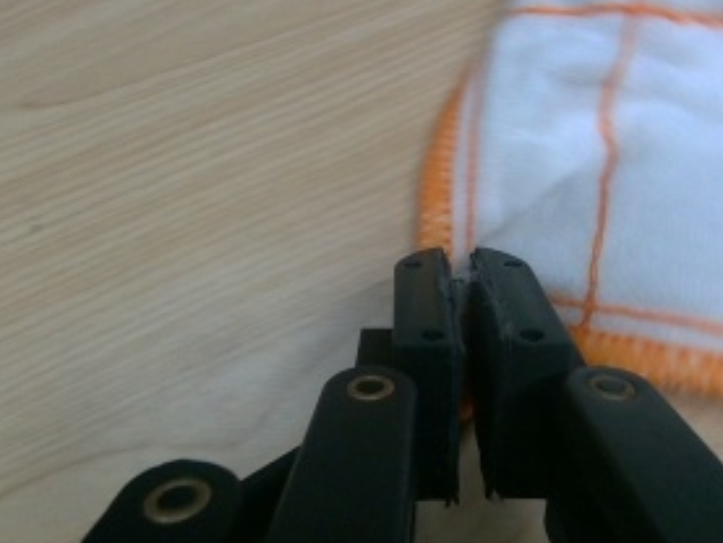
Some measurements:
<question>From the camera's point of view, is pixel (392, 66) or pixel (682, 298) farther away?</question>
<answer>The farther one is pixel (392, 66).</answer>
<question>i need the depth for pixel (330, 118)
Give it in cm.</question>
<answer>Roughly 14.1 cm from the viewpoint.</answer>
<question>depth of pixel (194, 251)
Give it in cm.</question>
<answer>13.0 cm.</answer>
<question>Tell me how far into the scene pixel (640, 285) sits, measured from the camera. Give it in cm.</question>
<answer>Pixel (640, 285) sits about 9.7 cm away.</answer>
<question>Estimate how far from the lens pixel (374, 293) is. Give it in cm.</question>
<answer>Estimated at 11.9 cm.</answer>
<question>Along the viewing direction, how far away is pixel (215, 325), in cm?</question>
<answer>The depth is 12.1 cm.</answer>
